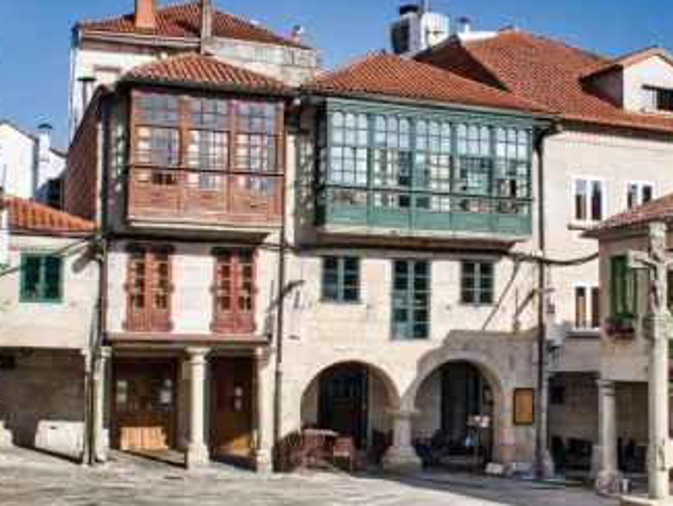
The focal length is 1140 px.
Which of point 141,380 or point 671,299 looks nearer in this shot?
point 671,299

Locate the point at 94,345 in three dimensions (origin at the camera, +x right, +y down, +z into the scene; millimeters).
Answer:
(-6029, 2298, 28797)

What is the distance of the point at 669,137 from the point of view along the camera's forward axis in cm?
3384

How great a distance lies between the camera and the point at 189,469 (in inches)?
1119

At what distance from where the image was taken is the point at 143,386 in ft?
105

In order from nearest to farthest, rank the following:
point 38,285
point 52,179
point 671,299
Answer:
point 671,299 < point 38,285 < point 52,179

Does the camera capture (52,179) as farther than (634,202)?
Yes

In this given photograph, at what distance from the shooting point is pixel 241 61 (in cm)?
3362

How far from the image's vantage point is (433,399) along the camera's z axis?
33.3 meters

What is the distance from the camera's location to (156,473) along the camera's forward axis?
27.5 metres

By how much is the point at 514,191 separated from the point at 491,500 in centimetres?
995

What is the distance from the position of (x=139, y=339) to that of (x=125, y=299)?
1.07 metres

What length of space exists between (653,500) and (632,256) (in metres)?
3.21

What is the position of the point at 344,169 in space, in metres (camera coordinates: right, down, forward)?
(0.22, -2.15, 29.26)

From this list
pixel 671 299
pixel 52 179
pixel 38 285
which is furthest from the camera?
pixel 52 179

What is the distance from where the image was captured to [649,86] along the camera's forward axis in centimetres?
3490

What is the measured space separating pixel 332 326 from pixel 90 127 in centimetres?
844

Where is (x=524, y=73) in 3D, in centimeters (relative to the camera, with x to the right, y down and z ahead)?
(590, -562, 3546)

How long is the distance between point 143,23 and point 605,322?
59.9ft

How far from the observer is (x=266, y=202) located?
28.8m

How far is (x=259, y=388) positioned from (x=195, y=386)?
5.65 feet

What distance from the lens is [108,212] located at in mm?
28878

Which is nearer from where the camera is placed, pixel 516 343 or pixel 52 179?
pixel 516 343
